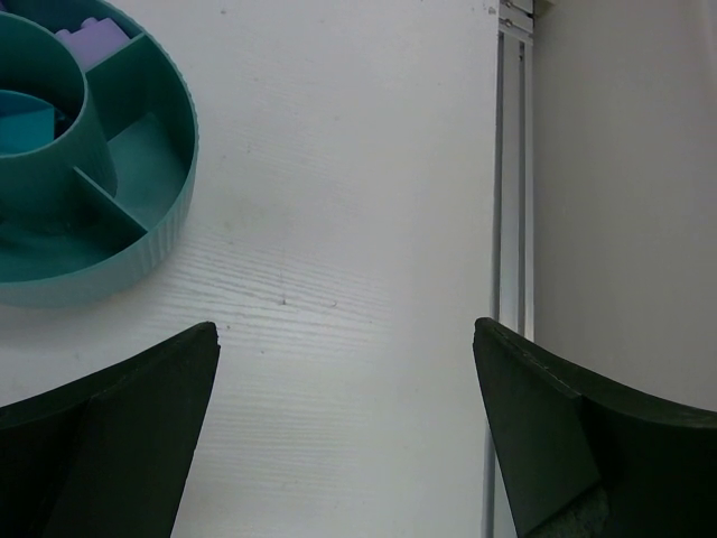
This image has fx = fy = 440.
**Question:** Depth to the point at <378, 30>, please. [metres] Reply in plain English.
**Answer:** Seen from the camera, the point at <378, 30> lies at a depth of 0.405 metres.

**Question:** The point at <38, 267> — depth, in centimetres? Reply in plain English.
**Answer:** Seen from the camera, the point at <38, 267> lies at a depth of 24.5 centimetres.

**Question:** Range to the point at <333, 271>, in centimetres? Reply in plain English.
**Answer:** The depth of the point at <333, 271> is 33.3 centimetres.

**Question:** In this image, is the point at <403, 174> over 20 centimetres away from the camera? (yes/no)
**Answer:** yes

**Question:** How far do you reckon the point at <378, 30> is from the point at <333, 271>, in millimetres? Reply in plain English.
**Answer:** A string stretched from the point at <378, 30> to the point at <333, 271> would measure 236 millimetres.

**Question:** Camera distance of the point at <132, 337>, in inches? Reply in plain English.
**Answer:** The depth of the point at <132, 337> is 10.7 inches.

